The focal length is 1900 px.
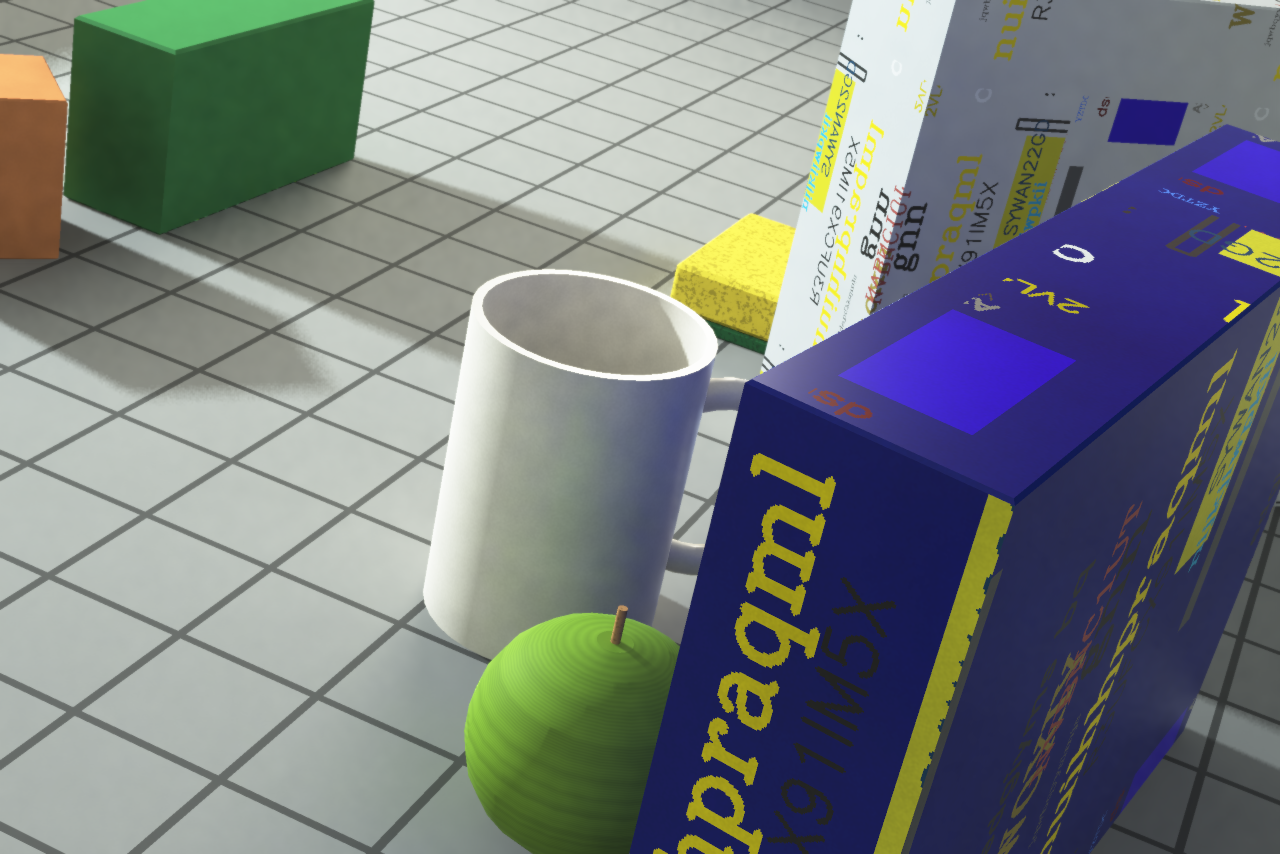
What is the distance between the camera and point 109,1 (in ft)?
3.474

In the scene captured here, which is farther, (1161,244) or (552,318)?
(552,318)

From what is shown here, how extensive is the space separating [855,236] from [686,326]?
9.8cm

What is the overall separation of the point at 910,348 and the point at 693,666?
71 millimetres

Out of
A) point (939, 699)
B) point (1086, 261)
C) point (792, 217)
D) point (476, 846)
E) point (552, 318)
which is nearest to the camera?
point (939, 699)

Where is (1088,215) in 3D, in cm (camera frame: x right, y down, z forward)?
(10.5, -4.9, 44.2)

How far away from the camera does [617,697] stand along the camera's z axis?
0.463m

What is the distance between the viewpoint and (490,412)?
53.9 cm

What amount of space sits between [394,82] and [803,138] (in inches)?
9.23

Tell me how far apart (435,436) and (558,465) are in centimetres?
15.8

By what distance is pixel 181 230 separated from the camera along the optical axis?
80.1 centimetres

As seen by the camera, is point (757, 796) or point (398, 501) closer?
point (757, 796)

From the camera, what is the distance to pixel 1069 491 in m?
0.332

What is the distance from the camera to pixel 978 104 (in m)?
0.612

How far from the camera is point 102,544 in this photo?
0.581m

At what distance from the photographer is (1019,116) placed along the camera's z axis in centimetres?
62.1

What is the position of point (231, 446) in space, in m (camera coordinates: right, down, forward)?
(-0.140, 0.007, 0.649)

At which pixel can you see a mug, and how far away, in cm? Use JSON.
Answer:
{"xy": [568, 454], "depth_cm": 53.3}
